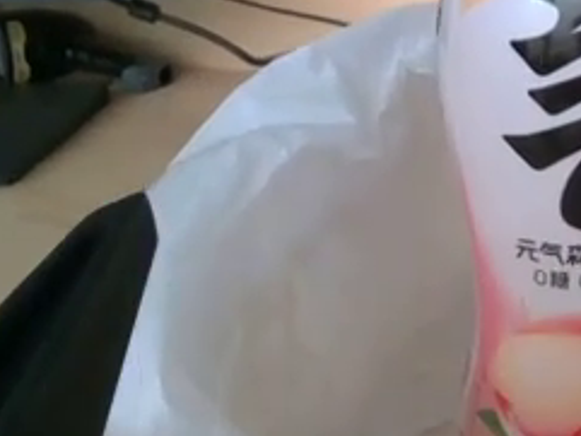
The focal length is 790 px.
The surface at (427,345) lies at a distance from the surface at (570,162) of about 16 centimetres.
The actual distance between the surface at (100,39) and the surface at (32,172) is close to 21 centimetres.
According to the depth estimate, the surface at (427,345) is 29 centimetres from the camera.
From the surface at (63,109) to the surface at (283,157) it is 47 centimetres.
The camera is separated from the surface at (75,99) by 66 centimetres.
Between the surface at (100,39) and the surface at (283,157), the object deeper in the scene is the surface at (100,39).
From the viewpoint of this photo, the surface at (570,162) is 14 centimetres away.
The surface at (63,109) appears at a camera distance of 64 centimetres.
